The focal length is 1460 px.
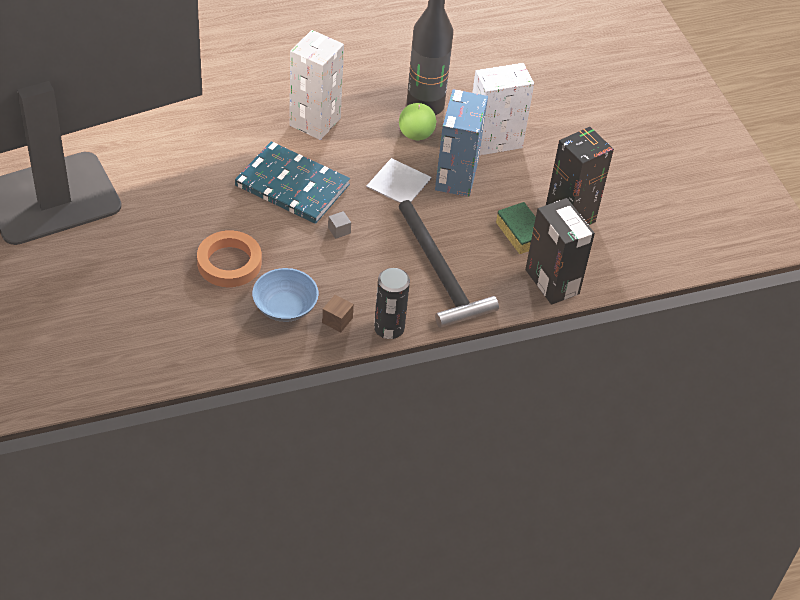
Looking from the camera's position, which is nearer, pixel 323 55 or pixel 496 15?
pixel 323 55

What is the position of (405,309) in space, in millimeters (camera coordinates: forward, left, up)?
(2449, -9, -16)

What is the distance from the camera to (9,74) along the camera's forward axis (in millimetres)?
2396

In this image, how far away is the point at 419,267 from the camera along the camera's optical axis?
2.603 meters

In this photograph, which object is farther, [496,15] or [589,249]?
[496,15]

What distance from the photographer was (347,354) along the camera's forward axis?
2.467 metres

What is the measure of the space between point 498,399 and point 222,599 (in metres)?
0.606

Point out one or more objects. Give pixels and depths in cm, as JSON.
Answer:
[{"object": "sponge", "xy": [517, 225], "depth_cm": 264.1}, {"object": "tile", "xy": [399, 181], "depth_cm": 273.3}]

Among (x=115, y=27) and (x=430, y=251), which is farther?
(x=430, y=251)

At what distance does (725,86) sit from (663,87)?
1.531 metres

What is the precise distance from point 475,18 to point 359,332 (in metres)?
0.885

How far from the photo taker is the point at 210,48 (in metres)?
2.942

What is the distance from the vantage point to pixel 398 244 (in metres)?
2.635

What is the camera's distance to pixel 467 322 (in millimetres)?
2530

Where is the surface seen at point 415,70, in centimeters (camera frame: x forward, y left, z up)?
(278.1, -3.0, 43.8)

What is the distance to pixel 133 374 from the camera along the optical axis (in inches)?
94.94

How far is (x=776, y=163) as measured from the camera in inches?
165.50

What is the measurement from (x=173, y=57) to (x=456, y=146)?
0.526 metres
